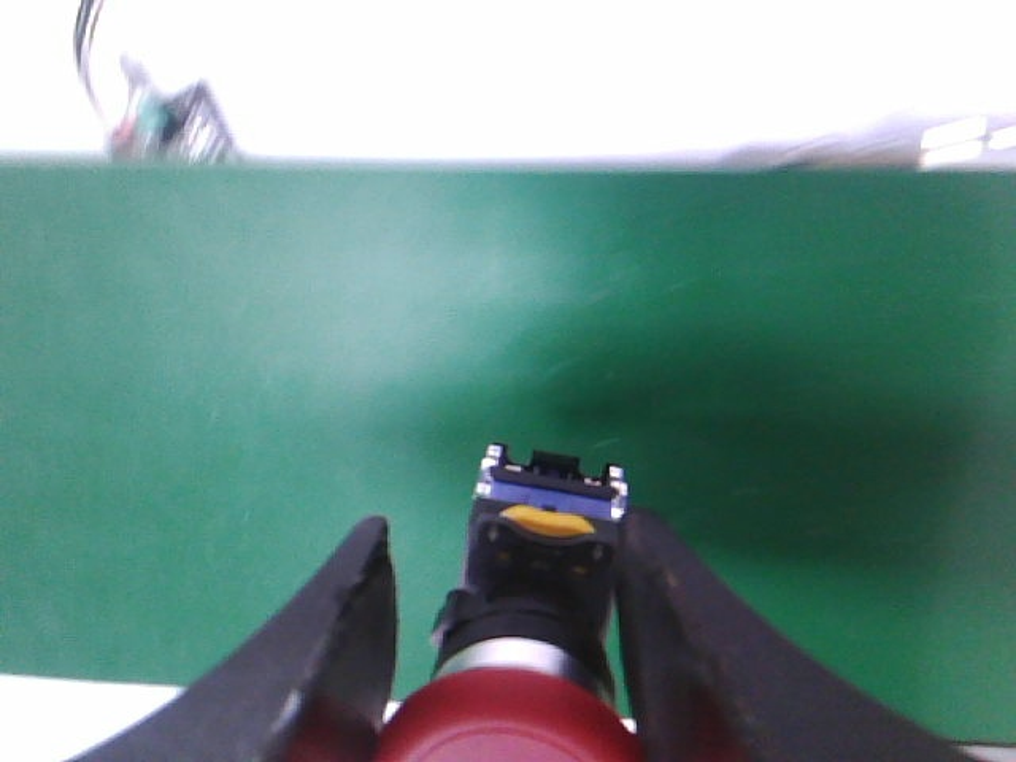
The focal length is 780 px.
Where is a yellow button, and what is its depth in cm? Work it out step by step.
Pixel: (542, 523)
Opposite edges: (500, 513), (594, 531)
Apparent span = sqrt((594 - 500)**2 + (531 - 513)**2) = 96 px
Physical span ~ 1.4 cm
Depth = focal length * physical span / apparent span = 780 * 1.4 / 96 = 11.4 cm
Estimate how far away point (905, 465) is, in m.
0.193
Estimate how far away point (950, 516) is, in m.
0.196
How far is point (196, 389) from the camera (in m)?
0.204
